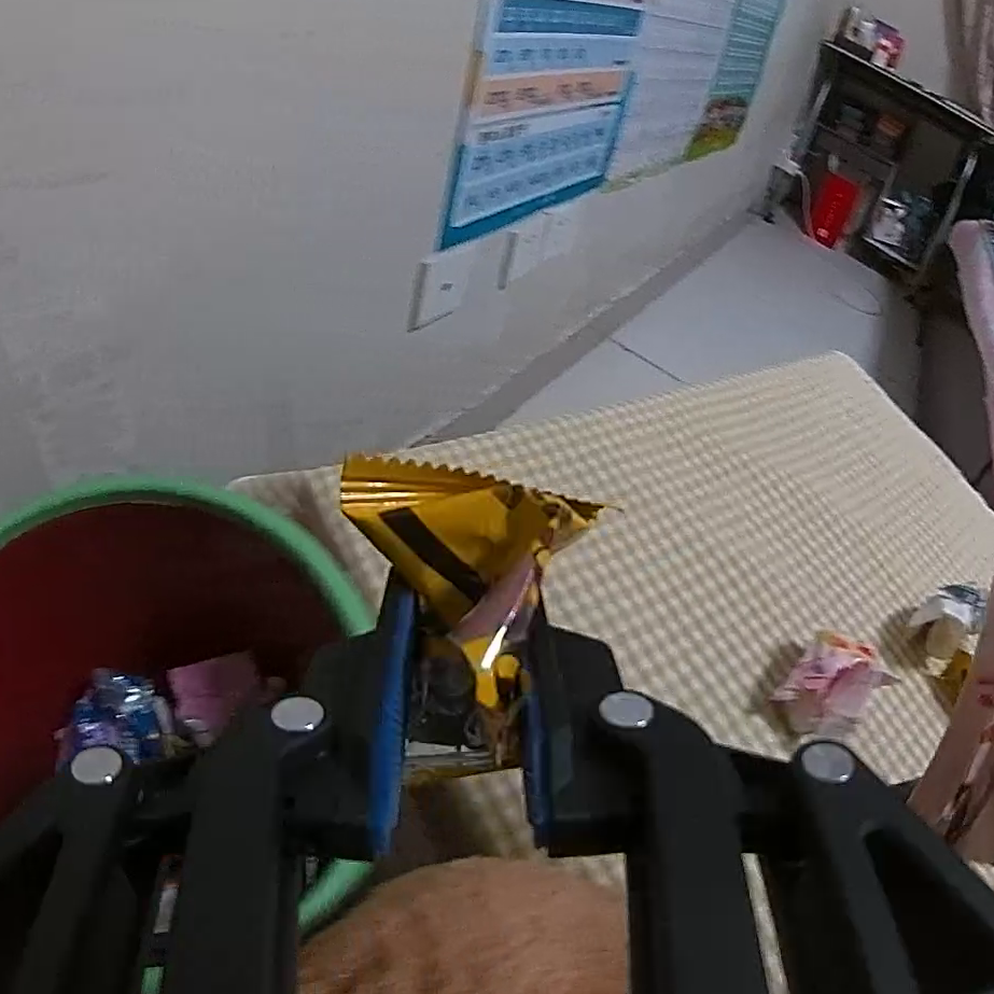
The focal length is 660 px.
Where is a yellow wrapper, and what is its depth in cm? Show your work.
Position in the image: (448, 528)
Opposite edges: (438, 620), (475, 474)
Span in pixels = √((475 - 438)² + (620 - 474)²) = 151 px
Actual span ≈ 2.6 cm
Distance from the camera = focal length × actual span / span in pixels = 660 × 2.6 / 151 = 11.4 cm
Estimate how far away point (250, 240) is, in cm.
48.8
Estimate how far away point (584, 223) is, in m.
0.993
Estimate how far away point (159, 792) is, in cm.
6.7
